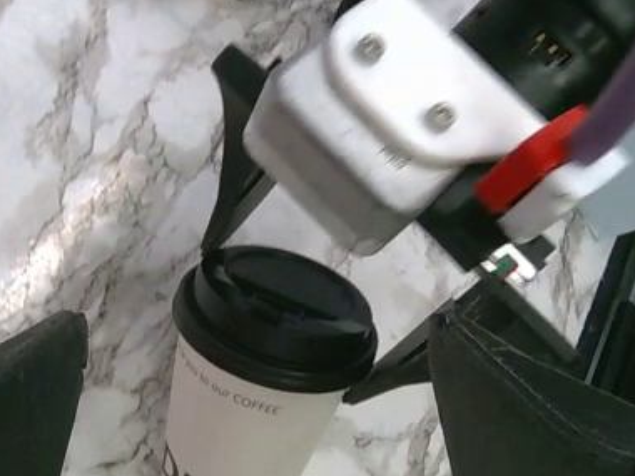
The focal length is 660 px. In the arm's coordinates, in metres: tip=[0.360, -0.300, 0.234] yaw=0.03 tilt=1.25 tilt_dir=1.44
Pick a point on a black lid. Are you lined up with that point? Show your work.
Black lid: at (268, 314)
Spot straight below the gripper: (84, 408)
Offset right in the picture ≈ 0.047 m
Offset up in the picture ≈ 0.027 m
Picture right, in the arm's axes = (cos(yaw), sin(yaw)) = (cos(0.03), sin(0.03)) = (1.000, 0.030)
Picture up, in the arm's axes = (-sin(yaw), cos(yaw)) = (-0.030, 1.000)
Move = offset right × picture right + offset up × picture up = 0.047 × (1.000, 0.030) + 0.027 × (-0.030, 1.000) = (0.046, 0.028) m
Target = tip + move = (0.360, -0.300) + (0.046, 0.028) = (0.406, -0.272) m
Distance to move = √(0.046² + 0.028²) = 0.054 m
Lined up (within 0.02 m)? 0.054 ≥ 0.02, so no
